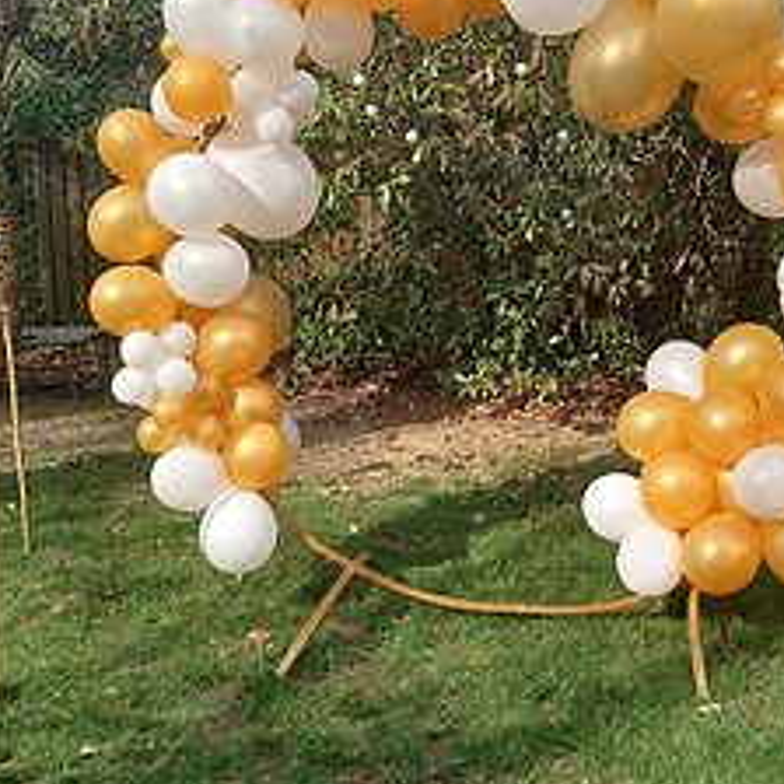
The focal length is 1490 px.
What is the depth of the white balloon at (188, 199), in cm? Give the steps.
Edge pixels: (145, 194), (231, 194)
Physical size ≈ 25.5 cm
Size in the image = 231 - 145 = 86 px
Depth = focal length · physical size / size in the image = 1490 · 25.5 / 86 = 441.8 cm
